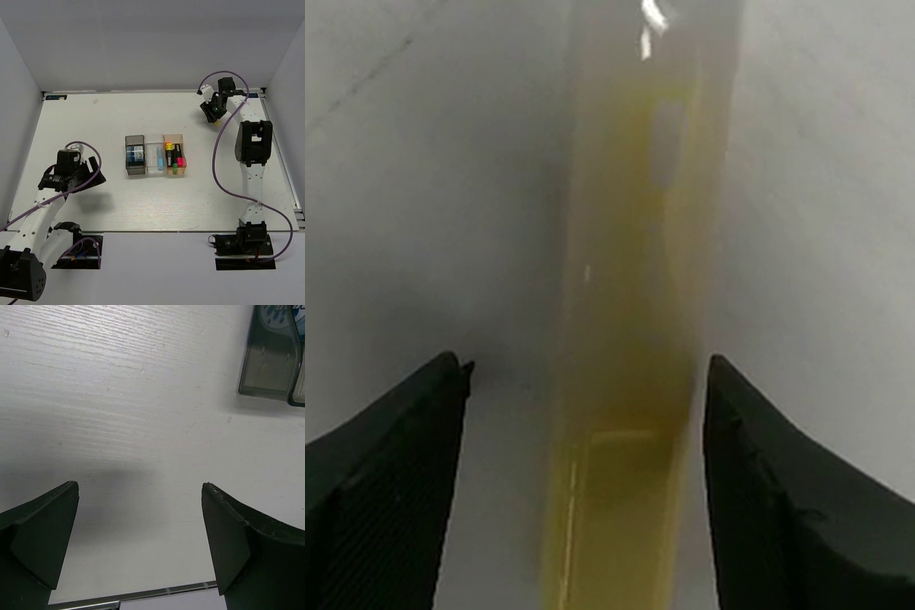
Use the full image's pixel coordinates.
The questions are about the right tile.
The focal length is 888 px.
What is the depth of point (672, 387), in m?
0.149
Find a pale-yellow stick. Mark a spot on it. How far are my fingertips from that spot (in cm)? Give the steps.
Where the fingertips would meet: pixel (579, 372), depth ≈ 14.9 cm
Pale-yellow stick: pixel (640, 237), depth ≈ 13.9 cm
Forward = object depth - fingertip depth = 13.9 - 14.9 = -1.0 cm
Right of the fingertips ≈ 1.0 cm
Down from the fingertips ≈ -2.2 cm
Straight-line distance = √(forward² + right² + down²) = √((-1.0)² + 1.0² + (-2.2)²) = 2.6 cm
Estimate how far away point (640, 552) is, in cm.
15.8
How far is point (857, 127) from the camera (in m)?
0.143
